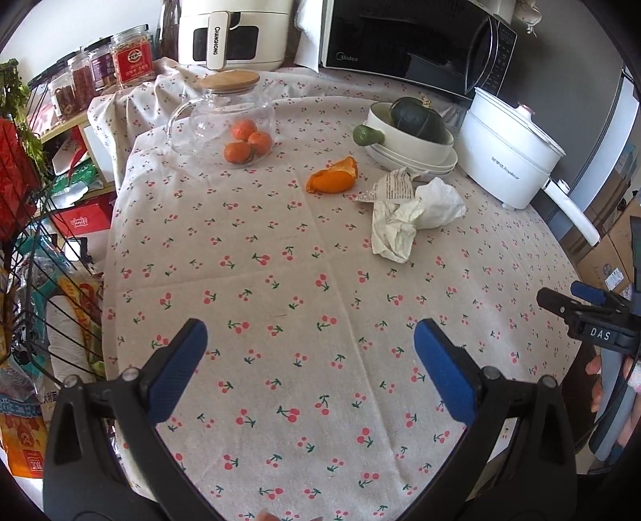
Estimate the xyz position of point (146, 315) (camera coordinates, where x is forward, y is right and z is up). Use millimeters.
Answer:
(192, -155, -60)

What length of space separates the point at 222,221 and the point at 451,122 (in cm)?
59.1

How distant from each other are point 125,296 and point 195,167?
213mm

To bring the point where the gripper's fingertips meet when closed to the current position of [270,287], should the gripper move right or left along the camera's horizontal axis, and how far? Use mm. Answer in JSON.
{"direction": "left", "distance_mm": 37}

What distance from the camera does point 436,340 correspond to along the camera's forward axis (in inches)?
3.34

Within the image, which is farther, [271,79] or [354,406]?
[271,79]

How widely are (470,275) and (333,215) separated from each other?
0.618 feet

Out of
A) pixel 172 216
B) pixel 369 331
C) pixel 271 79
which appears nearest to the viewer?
pixel 369 331

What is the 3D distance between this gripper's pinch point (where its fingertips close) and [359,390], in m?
0.103

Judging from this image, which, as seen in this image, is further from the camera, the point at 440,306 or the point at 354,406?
the point at 440,306

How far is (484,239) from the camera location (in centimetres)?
29.9

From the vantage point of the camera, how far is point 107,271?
230 mm

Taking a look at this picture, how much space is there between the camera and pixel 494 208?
36.1cm

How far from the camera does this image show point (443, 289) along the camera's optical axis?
9.75 inches

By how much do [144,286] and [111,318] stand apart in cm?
6.5

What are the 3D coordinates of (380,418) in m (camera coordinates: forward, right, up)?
(0.165, 0.059, -0.138)

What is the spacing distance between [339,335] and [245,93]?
0.311 meters

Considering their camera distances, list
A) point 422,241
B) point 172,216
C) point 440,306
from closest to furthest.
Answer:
point 440,306, point 172,216, point 422,241

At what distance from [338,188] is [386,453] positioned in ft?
0.978

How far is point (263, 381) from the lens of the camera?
0.580ft

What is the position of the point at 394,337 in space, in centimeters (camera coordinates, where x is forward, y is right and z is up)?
(21.1, 7.9, -8.0)

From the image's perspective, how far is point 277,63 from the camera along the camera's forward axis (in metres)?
0.398

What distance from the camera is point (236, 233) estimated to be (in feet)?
0.857

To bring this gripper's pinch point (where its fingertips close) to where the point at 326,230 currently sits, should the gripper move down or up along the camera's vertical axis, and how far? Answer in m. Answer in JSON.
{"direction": "up", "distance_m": 0.060}

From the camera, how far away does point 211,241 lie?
0.823ft

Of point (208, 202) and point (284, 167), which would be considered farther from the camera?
point (284, 167)

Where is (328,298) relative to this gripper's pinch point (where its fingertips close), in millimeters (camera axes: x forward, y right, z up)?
(98, 18, -9)
